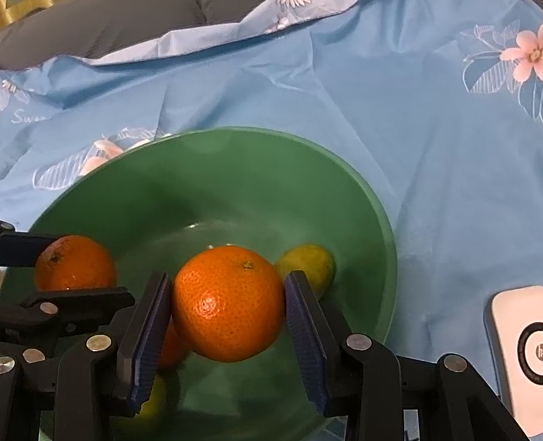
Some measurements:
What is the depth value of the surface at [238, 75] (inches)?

15.1 inches

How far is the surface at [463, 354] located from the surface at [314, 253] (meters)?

0.114 meters

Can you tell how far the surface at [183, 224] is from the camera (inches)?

9.5 inches

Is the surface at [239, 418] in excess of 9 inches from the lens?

no

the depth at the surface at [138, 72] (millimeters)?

519 millimeters

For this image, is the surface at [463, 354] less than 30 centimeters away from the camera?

yes

